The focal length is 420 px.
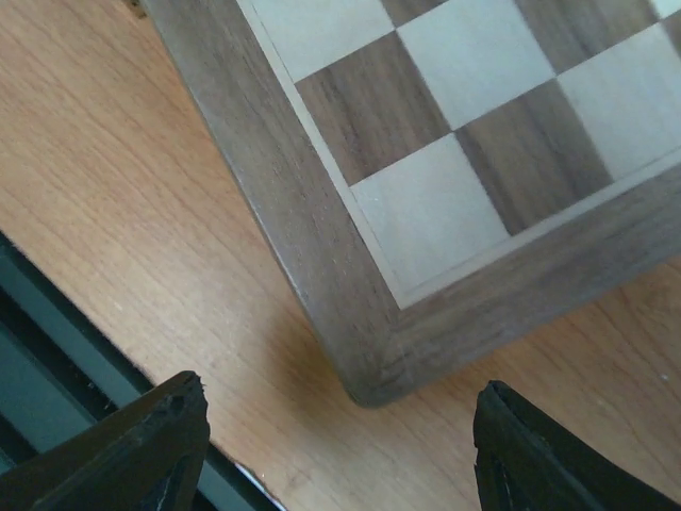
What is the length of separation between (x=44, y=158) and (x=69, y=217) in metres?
0.022

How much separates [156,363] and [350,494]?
0.074m

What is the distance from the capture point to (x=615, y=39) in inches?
4.14

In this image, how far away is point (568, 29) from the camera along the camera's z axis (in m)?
0.106

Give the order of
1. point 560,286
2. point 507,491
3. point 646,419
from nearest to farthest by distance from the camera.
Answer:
1. point 507,491
2. point 560,286
3. point 646,419

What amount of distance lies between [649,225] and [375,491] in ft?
0.355

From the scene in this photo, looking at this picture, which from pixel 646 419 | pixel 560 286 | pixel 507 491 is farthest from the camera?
pixel 646 419

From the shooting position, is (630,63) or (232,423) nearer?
(630,63)

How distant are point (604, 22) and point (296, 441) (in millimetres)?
145

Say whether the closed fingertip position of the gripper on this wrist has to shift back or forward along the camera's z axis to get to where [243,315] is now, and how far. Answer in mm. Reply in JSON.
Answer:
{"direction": "forward", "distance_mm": 35}

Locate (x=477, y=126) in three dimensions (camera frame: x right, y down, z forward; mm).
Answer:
(35, -33, 106)

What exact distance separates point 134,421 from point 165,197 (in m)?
0.083

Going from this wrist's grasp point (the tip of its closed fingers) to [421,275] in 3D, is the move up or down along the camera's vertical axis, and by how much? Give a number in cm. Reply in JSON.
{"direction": "up", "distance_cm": 2.7}

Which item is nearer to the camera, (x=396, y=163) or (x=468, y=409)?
(x=396, y=163)

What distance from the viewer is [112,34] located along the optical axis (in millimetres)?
135

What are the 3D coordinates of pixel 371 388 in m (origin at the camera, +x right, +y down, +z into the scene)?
(0.008, 0.036, 0.110)

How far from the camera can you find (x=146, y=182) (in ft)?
0.436

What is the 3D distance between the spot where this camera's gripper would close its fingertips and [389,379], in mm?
19

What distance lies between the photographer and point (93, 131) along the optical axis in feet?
0.440

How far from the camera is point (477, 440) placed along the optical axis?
9.4 centimetres

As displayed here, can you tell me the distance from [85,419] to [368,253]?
0.341 feet

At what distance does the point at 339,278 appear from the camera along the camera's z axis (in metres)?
0.110

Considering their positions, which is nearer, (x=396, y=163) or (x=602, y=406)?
(x=396, y=163)

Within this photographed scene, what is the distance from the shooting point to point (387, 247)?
0.108 m

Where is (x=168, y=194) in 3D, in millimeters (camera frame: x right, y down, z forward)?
(-55, -19, 133)

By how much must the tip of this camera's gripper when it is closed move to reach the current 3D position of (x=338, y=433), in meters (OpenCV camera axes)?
(-0.002, 0.024, 0.034)

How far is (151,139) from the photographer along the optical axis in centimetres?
13.3
